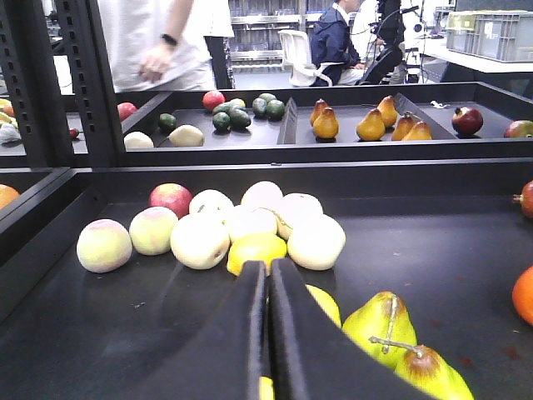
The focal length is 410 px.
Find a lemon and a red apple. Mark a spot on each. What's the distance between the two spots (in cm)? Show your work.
Lemon: pixel (260, 246), depth ≈ 57.4 cm
Red apple: pixel (467, 120), depth ≈ 113.2 cm
Offset across the image ≈ 61.9 cm
Depth offset = 113.2 − 57.4 = 55.8 cm
Total distance = √(offset across the image² + depth offset²) = √(61.9² + 55.8²) = 83.3 cm
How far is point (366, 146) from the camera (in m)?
0.906
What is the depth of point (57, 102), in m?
0.873
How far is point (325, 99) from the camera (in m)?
1.576
